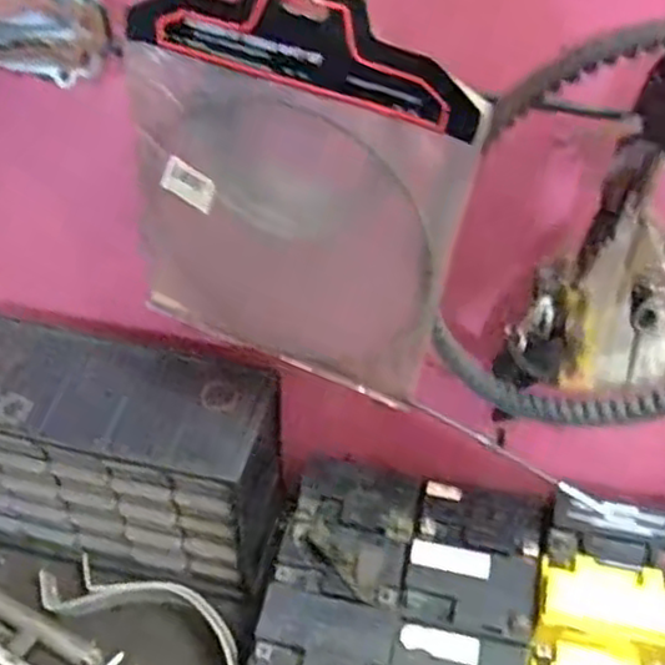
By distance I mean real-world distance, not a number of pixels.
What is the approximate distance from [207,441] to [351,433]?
8.36 inches

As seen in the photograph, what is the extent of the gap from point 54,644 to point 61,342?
27.0cm

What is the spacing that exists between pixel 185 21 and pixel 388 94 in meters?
0.12

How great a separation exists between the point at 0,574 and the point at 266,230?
467 mm

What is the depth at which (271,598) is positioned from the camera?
2.251 feet

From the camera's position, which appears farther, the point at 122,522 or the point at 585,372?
the point at 122,522

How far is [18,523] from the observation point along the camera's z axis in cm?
80.1

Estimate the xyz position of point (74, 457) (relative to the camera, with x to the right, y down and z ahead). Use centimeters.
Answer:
(-21.3, 10.3, 67.8)

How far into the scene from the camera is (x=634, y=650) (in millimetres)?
691

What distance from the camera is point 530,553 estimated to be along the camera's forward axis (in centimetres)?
72.5

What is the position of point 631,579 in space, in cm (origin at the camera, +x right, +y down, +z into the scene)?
(24.7, 20.4, 68.9)

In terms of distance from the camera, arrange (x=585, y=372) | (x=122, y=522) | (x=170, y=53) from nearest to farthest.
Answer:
(x=170, y=53)
(x=585, y=372)
(x=122, y=522)

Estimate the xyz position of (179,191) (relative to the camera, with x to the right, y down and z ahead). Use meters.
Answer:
(-0.099, -0.091, 0.539)

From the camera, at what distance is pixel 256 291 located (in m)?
0.58

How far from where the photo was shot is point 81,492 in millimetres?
721

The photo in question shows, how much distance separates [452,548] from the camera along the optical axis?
73.1 cm

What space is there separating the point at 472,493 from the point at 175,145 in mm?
428

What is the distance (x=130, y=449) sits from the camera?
675 mm

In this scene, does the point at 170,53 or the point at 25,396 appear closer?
the point at 170,53

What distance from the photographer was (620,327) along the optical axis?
0.55 meters

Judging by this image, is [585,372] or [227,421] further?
[227,421]

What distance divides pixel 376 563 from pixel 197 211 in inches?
13.62

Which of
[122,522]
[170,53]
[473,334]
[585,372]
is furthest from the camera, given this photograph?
[122,522]
